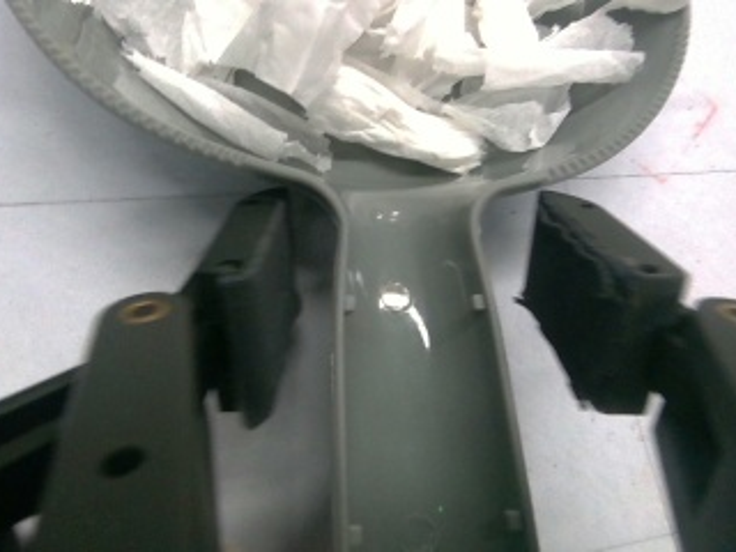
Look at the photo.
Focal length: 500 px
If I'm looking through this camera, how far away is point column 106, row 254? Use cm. 11.2 centimeters
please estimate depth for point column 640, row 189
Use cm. 14.1 centimeters
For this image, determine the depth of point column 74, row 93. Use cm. 12.4 centimeters
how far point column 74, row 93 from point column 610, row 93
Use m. 0.129 meters
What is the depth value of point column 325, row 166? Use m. 0.111 meters
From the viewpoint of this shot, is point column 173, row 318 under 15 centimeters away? Yep
